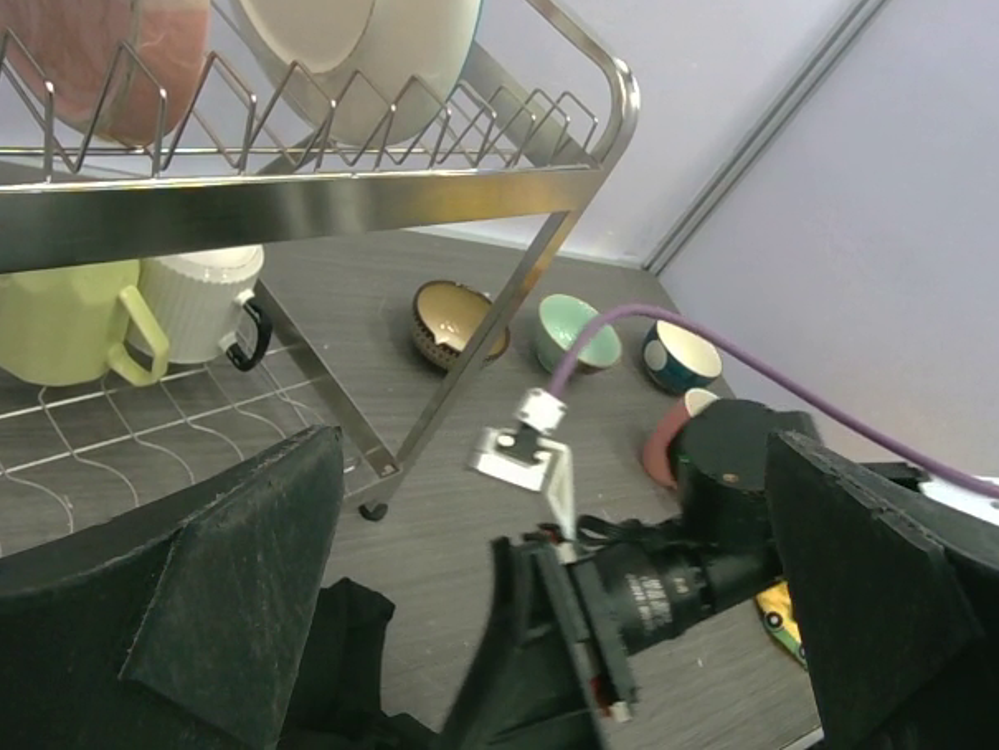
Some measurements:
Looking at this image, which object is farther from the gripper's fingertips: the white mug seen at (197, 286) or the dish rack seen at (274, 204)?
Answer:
white mug
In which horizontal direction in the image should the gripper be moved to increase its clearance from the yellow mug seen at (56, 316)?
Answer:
right
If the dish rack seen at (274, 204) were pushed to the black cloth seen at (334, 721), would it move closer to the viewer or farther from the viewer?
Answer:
farther
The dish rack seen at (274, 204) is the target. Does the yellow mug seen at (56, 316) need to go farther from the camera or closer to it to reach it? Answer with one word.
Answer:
closer
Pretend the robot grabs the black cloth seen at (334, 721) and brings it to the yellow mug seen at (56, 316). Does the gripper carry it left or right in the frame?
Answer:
left
